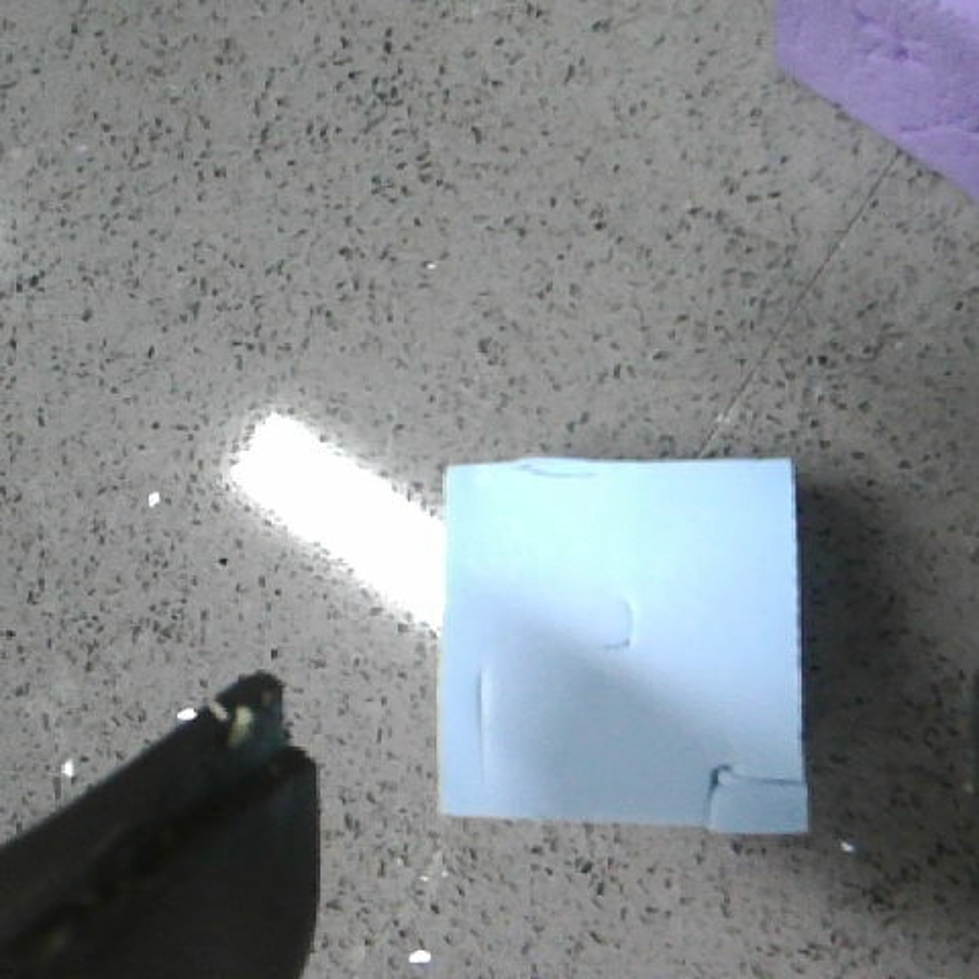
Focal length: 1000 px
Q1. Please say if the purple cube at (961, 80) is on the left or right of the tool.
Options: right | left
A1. right

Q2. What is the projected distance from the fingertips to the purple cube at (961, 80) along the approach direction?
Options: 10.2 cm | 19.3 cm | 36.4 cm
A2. 10.2 cm

